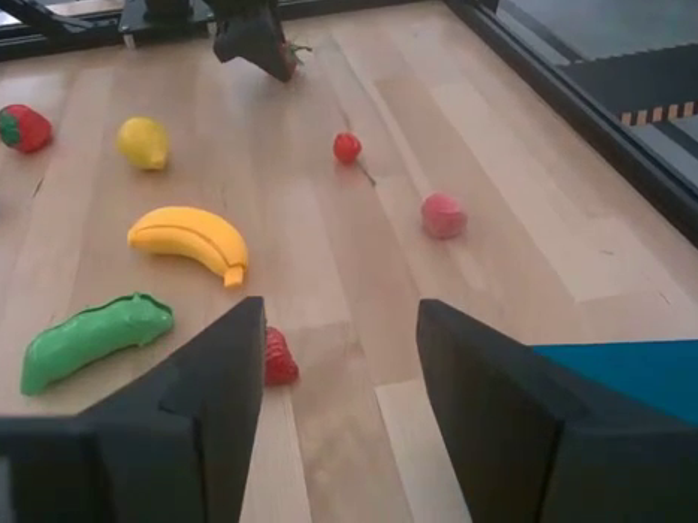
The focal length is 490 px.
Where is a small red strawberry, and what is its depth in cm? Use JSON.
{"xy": [280, 360], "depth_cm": 27.2}
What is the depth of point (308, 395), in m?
0.277
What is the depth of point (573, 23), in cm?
249.4
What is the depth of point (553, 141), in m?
0.425
